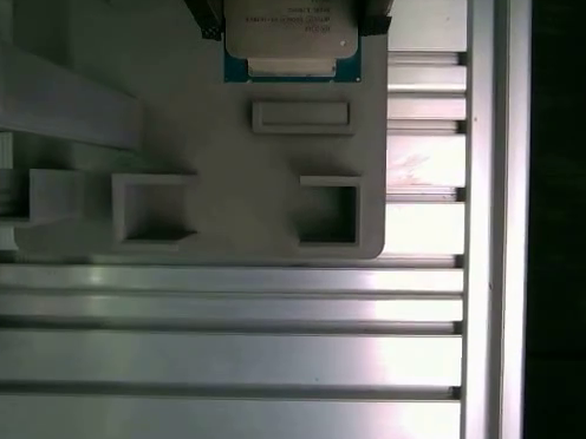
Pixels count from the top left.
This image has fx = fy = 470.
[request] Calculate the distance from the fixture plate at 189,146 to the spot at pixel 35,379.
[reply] 0.172 m
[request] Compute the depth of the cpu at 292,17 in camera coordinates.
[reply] 0.146 m
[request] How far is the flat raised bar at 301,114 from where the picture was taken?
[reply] 0.258 m
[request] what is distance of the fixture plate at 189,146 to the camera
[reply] 0.273 m
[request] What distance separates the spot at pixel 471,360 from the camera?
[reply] 0.277 m
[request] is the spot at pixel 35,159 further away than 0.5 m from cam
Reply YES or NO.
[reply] NO
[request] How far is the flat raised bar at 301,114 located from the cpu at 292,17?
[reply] 0.112 m
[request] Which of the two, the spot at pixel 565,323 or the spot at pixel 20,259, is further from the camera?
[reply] the spot at pixel 565,323
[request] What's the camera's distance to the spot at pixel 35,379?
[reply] 0.298 m
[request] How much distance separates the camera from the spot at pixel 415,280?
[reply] 0.277 m
